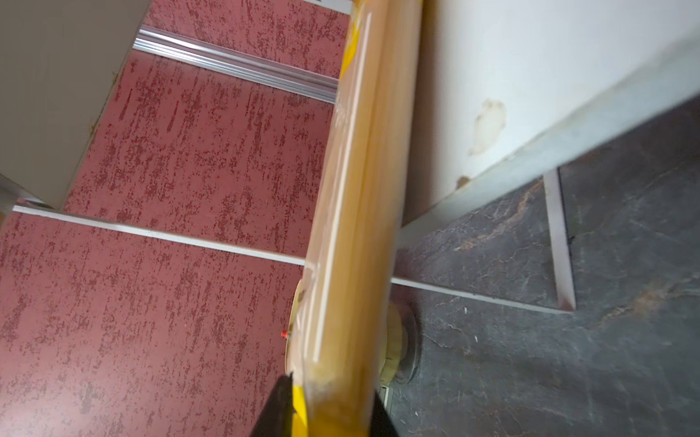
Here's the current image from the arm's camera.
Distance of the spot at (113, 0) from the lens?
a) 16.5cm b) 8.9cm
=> a)
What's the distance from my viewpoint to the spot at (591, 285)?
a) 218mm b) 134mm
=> a)
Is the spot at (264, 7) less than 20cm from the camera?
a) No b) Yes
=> a)
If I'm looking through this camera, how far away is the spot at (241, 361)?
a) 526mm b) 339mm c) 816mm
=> a)
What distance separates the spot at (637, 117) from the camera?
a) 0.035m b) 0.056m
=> b)
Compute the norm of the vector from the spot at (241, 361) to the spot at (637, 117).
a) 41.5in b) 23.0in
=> b)
